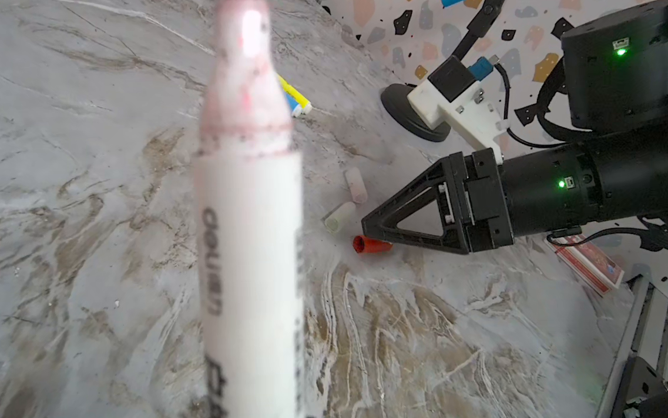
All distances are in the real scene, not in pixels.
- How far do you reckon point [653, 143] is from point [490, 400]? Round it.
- ~20 cm
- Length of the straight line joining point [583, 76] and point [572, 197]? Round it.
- ~7 cm
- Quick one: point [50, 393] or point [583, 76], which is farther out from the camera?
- Point [583, 76]
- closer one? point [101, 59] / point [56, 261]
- Point [56, 261]
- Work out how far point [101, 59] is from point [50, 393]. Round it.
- ~30 cm
